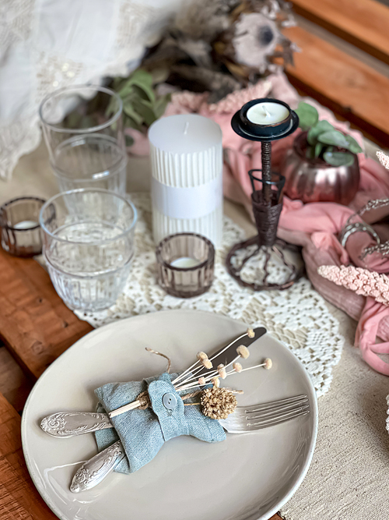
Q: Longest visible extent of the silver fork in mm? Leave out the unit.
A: 206
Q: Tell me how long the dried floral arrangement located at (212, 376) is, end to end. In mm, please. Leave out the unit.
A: 143
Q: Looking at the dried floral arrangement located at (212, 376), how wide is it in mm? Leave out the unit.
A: 56
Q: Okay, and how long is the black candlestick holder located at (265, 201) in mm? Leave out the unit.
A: 187
